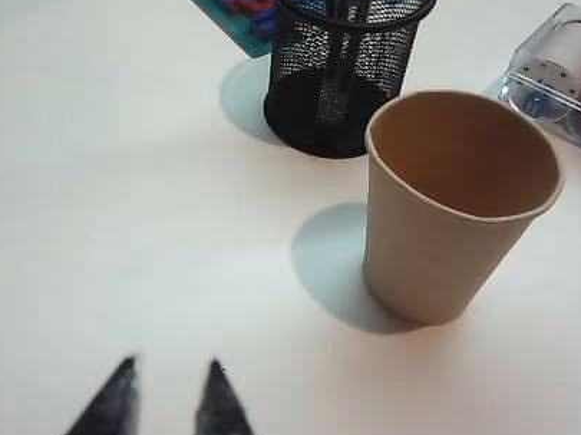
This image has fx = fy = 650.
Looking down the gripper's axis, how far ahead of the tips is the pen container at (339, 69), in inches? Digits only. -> 10
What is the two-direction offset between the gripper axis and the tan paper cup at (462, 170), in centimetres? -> 12 to the right; 9 down
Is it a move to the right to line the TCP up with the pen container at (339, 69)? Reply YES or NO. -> YES
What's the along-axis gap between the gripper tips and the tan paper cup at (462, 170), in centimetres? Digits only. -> 20
